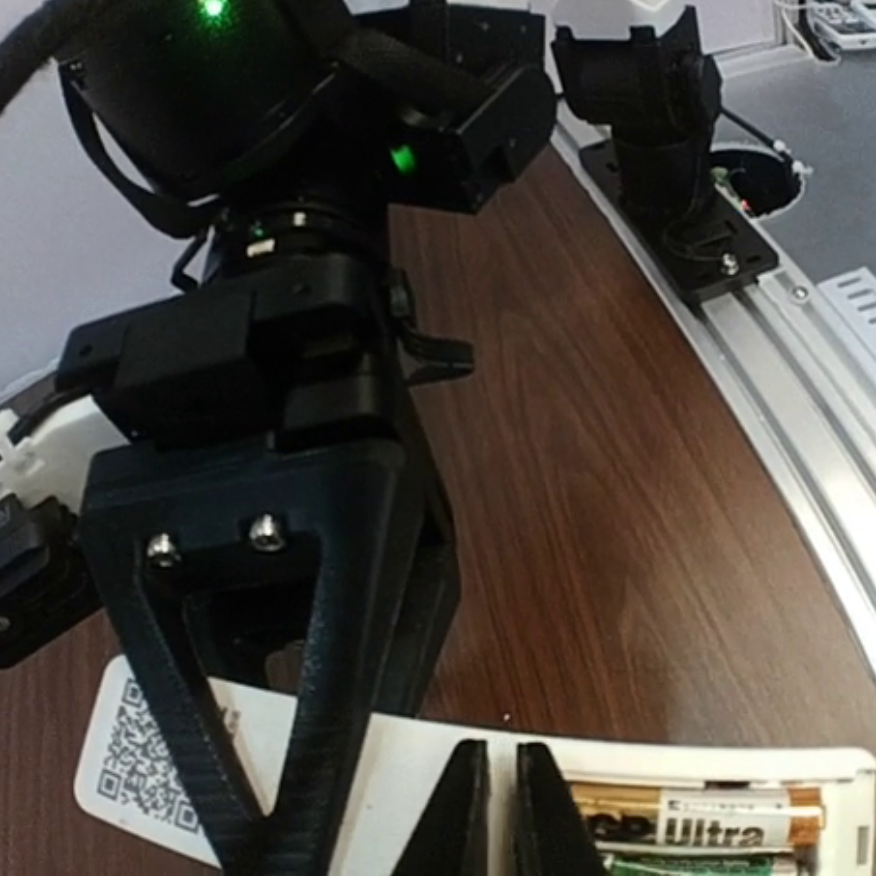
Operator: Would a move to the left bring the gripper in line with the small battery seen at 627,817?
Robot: no
